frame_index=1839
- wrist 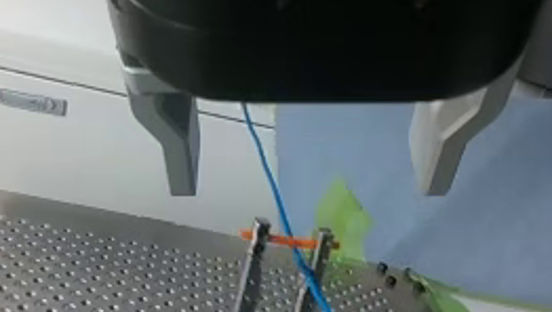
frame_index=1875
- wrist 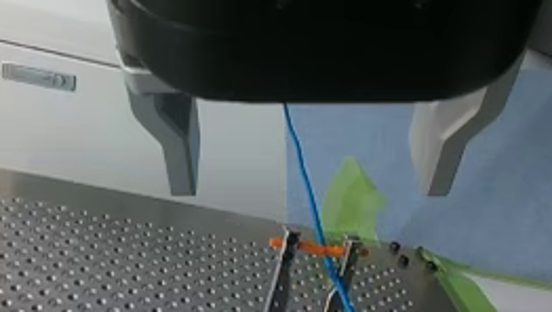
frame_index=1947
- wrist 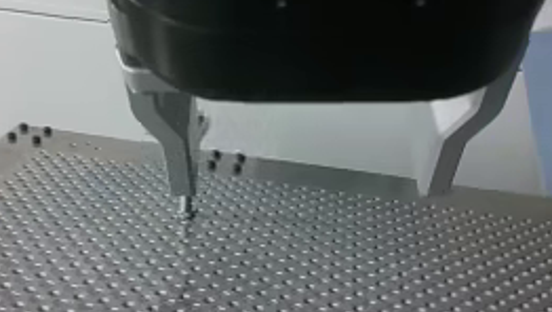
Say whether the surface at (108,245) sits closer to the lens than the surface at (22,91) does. yes
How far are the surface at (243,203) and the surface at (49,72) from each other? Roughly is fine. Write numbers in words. seventy-four centimetres
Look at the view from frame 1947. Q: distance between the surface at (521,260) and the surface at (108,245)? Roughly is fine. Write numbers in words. thirty-nine centimetres
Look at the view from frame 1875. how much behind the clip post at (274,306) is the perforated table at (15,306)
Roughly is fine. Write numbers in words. eighteen centimetres
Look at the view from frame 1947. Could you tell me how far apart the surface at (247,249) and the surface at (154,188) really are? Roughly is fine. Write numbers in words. fourteen centimetres
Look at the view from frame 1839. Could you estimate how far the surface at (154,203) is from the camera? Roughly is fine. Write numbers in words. one hundred twelve centimetres
